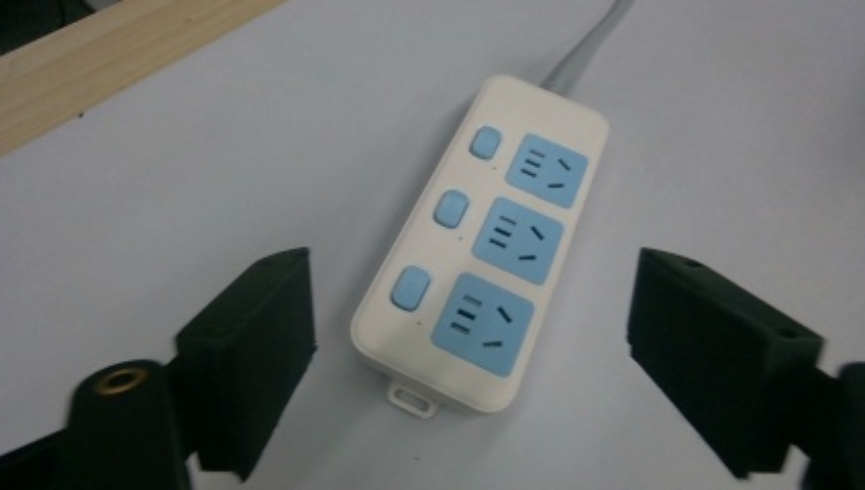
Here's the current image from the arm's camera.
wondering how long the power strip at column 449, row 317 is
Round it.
about 7 in
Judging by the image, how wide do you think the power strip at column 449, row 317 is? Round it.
about 3 in
